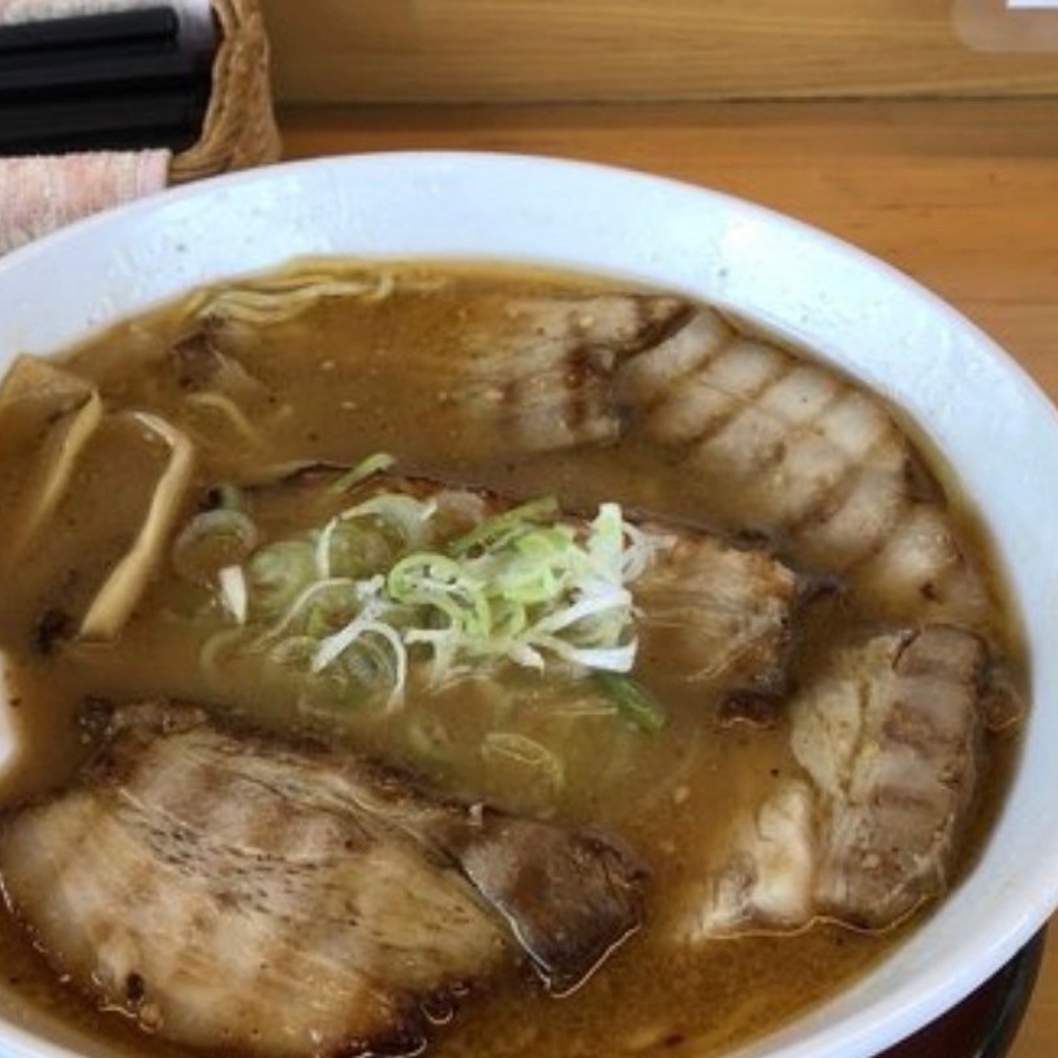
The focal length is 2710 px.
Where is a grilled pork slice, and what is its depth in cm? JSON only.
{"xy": [293, 891], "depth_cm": 42.0}
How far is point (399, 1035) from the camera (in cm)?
41.4
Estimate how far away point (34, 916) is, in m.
0.434
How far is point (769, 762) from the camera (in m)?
0.451
